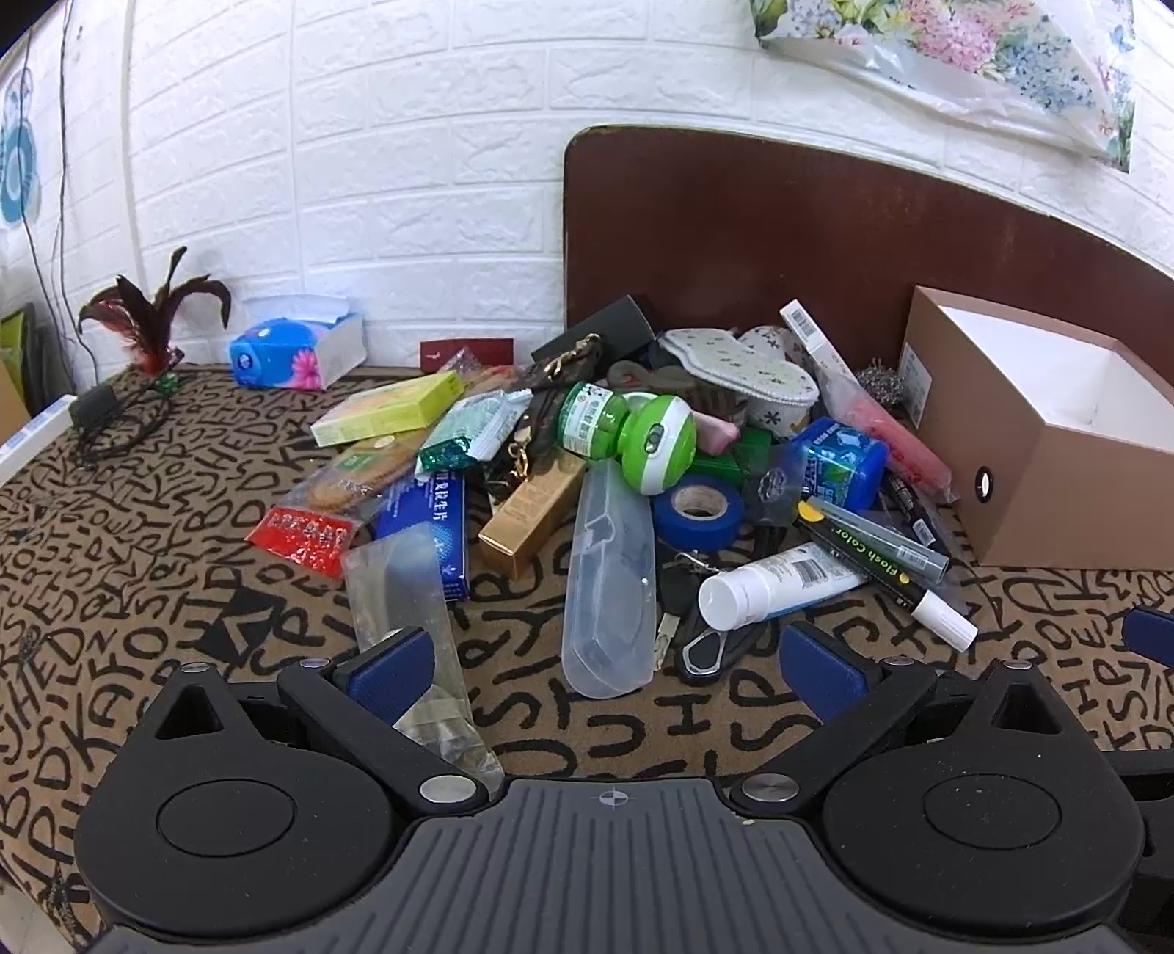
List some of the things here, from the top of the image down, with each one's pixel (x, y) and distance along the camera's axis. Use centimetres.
- blue tissue pack: [300, 341], 49.7 cm
- yellow box: [414, 403], 38.1 cm
- green bottle: [592, 417], 32.5 cm
- green snack packet: [474, 428], 32.8 cm
- blue box: [439, 501], 34.2 cm
- black marker pen: [908, 502], 35.2 cm
- blue tape roll: [702, 514], 36.4 cm
- brown cardboard box: [530, 516], 31.6 cm
- white tube: [789, 580], 26.9 cm
- clear plastic bag: [393, 582], 27.4 cm
- key: [679, 587], 30.8 cm
- black marker pen: [925, 607], 27.2 cm
- clear plastic case: [608, 646], 24.1 cm
- key: [712, 653], 26.1 cm

